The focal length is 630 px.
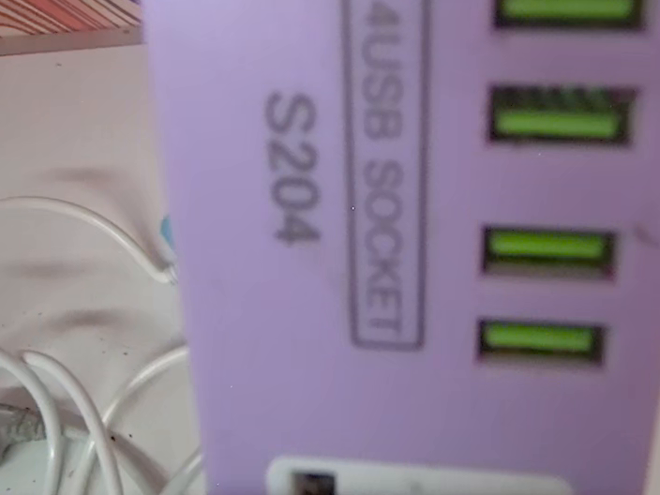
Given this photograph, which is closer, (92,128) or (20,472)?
(20,472)

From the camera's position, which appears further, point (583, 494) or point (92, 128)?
point (92, 128)

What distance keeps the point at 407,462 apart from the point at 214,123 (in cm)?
3.8

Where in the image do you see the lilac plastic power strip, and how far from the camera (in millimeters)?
(437, 172), 54 millimeters

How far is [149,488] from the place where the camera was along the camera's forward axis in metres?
0.373

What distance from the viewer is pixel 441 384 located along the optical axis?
2.49 inches

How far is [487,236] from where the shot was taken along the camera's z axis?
5.7 cm

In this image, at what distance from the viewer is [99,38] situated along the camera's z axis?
551 millimetres

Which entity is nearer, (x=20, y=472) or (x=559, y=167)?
(x=559, y=167)

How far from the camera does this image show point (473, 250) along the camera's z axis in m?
0.057

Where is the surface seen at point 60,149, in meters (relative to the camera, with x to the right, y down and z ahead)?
(-0.198, -0.073, 0.497)

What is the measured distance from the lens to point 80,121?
0.506 meters

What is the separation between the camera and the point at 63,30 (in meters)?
0.587

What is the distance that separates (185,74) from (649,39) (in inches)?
1.54

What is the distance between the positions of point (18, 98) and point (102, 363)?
0.787 feet

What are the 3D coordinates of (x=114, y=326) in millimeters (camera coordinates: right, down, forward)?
(-130, 42, 422)

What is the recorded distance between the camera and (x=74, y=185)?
0.480 meters

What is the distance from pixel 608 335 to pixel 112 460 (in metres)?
0.350
